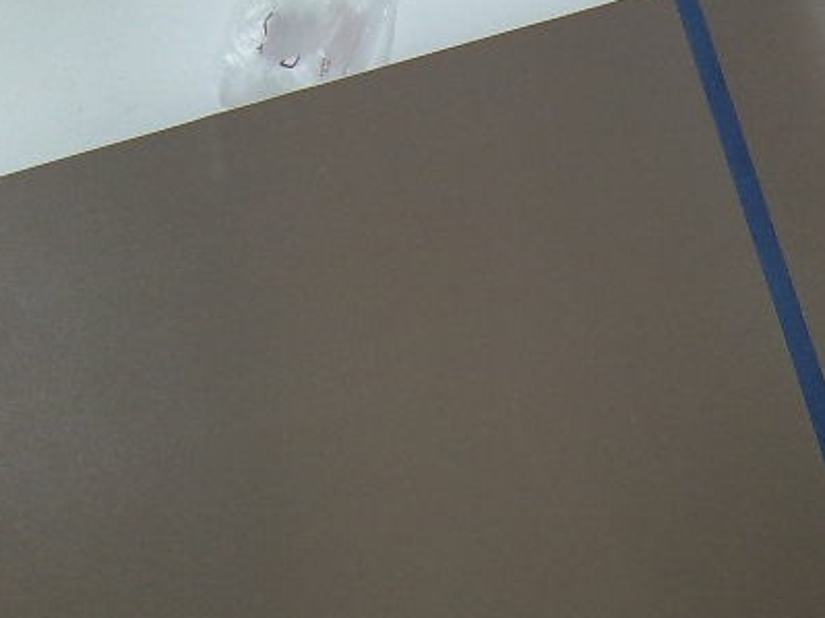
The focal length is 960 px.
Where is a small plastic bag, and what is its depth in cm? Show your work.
Position in the image: (309, 21)
Endpoints: (232, 36), (391, 42)
Size in the image = sqrt((391 - 232)^2 + (42 - 36)^2) = 159 px
True size: about 10.3 cm
Depth = focal length * true size / size in the image = 960 * 10.3 / 159 = 62.2 cm
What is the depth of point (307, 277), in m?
0.438
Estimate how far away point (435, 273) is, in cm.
43.1
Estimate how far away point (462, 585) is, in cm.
39.5
